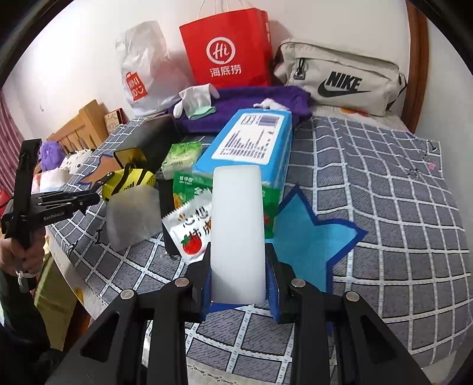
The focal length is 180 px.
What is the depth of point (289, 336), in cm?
11.6
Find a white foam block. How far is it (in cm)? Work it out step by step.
Location: (237, 246)
Opposite edges: (211, 235), (263, 234)
Apparent size = √((263 - 211)² + (235 - 234)²) = 52 px
Physical size ≈ 3.0 cm
Depth = focal length · physical size / apparent size = 180 · 3.0 / 52 = 10.4 cm
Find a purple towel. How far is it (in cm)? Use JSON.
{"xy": [233, 99], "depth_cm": 45.1}
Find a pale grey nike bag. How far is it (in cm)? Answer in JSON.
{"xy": [337, 78], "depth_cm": 31.9}
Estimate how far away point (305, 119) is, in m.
0.301
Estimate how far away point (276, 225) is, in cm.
19.4
